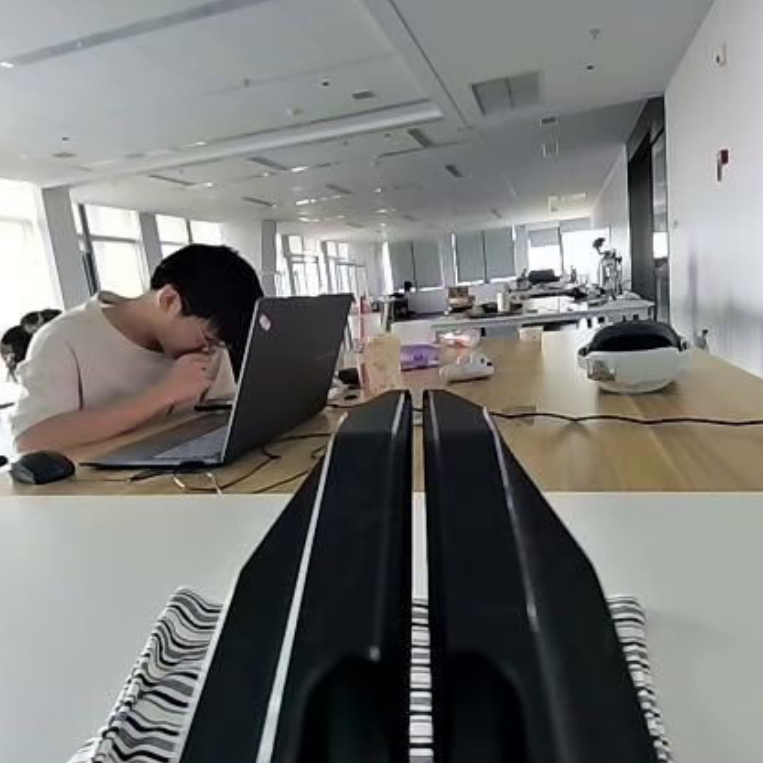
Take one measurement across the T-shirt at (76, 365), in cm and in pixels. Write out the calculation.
Physical size ≈ 16.4 cm
Endpoints: (54, 321), (96, 404)
Size in pixels = √((96 − 54)² + (404 − 321)²) = 93 px
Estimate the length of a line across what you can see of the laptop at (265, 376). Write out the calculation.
Physical size ≈ 40.0 cm
Endpoints: (168, 468), (351, 297)
Size in pixels = √((351 − 168)² + (468 − 297)²) = 250 px
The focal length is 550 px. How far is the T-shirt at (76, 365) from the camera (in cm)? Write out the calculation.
Distance from the camera = focal length × physical size / size in pixels = 550 × 16.4 / 93 = 97.0 cm
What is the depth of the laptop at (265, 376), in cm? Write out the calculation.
Distance from the camera = focal length × physical size / size in pixels = 550 × 40.0 / 250 = 88.0 cm
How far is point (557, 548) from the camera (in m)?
0.06
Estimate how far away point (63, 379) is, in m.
0.95
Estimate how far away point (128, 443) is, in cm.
88.9
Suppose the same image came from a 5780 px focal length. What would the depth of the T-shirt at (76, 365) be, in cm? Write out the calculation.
Distance from the camera = focal length × physical size / size in pixels = 5780 × 16.4 / 93 = 1019.3 cm
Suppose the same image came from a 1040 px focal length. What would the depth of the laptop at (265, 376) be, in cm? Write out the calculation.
Distance from the camera = focal length × physical size / size in pixels = 1040 × 40.0 / 250 = 166.4 cm
